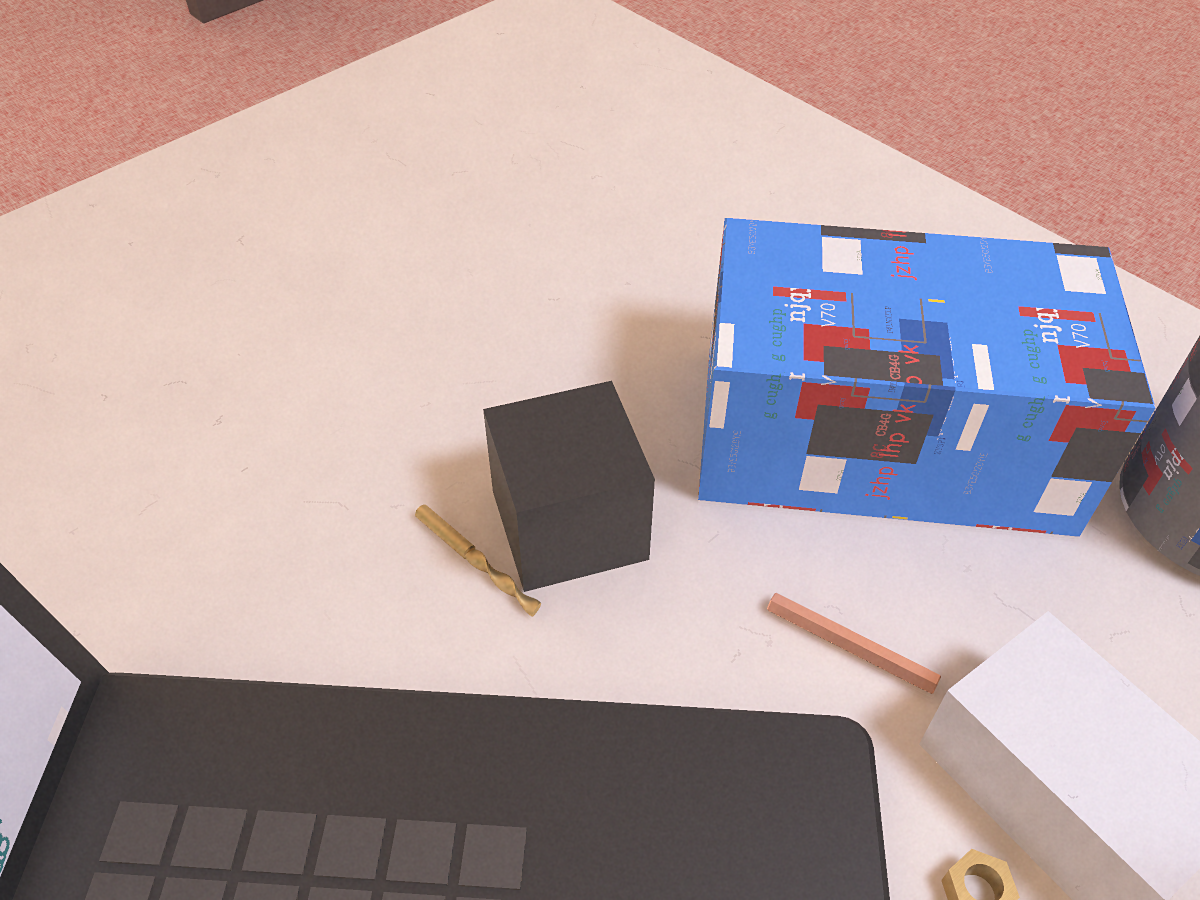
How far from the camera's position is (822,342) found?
1.089 feet

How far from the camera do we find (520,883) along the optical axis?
279 millimetres

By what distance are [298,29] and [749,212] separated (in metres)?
1.549

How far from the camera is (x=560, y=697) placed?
1.073 feet

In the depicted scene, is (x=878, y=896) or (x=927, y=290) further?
(x=927, y=290)

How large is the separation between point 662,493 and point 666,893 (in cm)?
14.1

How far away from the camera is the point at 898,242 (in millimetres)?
363

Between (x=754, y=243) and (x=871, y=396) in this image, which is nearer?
(x=871, y=396)

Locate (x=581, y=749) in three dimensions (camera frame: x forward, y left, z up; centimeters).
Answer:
(30.4, 0.5, -8.5)

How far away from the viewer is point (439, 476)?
0.382 m

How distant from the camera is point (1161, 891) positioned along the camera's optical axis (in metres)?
0.258

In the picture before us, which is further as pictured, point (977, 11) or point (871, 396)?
point (977, 11)

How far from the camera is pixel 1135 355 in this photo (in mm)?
329

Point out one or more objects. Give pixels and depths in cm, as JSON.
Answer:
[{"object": "block", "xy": [570, 484], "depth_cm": 32.5}]

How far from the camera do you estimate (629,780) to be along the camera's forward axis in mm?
298

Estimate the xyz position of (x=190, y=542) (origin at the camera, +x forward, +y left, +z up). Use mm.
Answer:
(364, 138, -31)

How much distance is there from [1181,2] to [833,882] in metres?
2.045

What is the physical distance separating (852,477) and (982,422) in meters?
0.046
